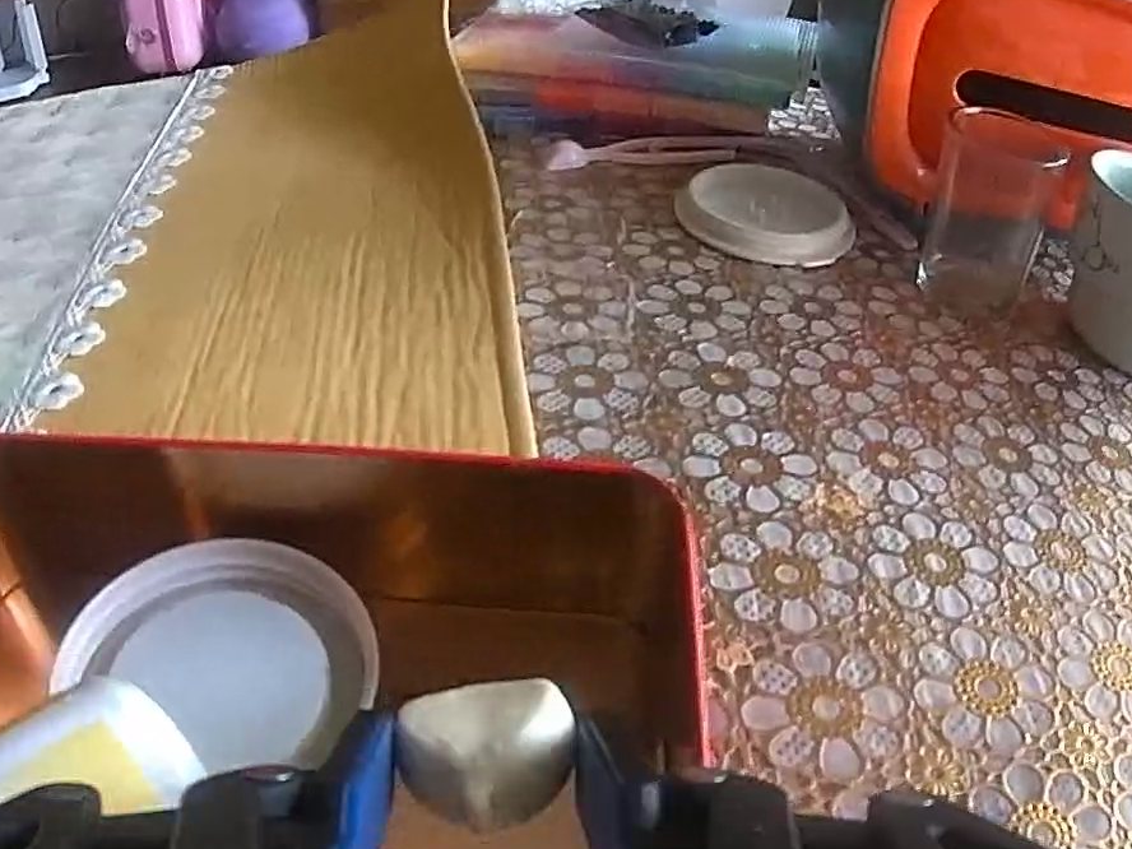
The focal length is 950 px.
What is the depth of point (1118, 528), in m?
0.275
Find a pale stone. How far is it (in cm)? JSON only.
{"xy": [486, 745], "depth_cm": 13.0}
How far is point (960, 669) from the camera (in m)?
0.240
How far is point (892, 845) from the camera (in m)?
0.080
